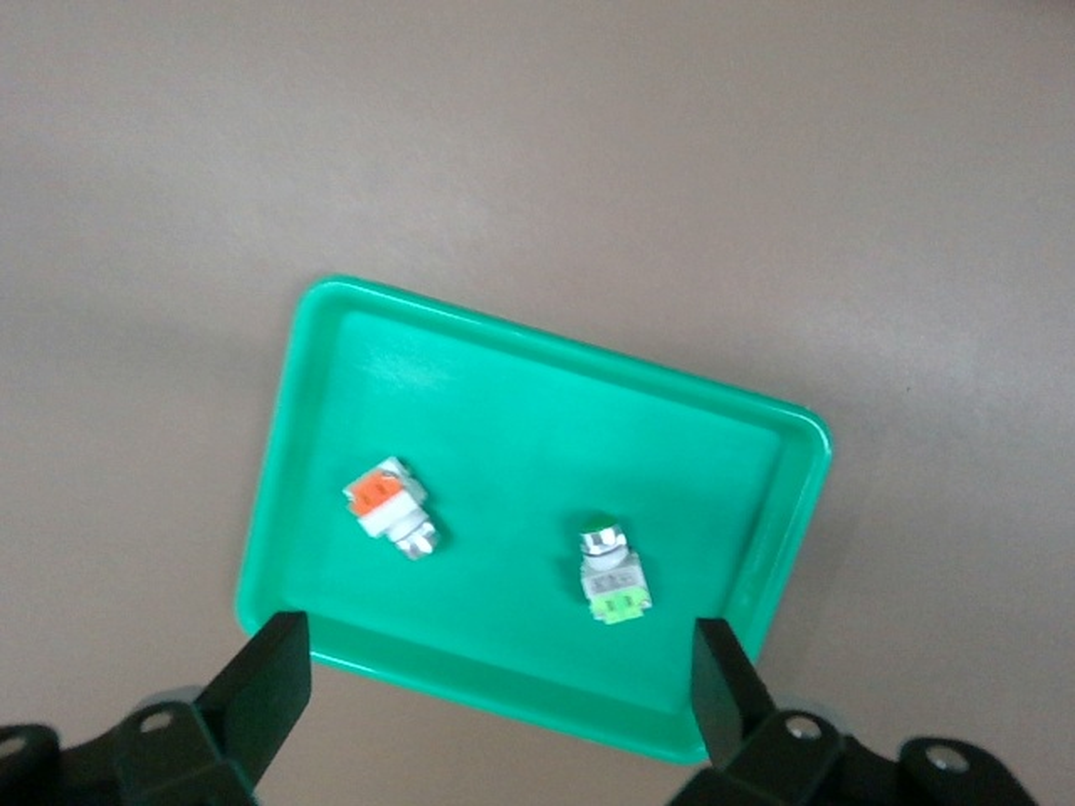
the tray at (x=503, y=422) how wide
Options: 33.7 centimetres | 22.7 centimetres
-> 33.7 centimetres
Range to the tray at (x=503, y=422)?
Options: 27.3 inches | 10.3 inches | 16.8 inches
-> 16.8 inches
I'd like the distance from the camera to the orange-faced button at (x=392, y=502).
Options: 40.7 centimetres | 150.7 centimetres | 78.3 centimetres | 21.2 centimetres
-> 40.7 centimetres
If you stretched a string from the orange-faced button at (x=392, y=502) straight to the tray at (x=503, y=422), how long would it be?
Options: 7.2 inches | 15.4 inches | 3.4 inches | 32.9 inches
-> 3.4 inches
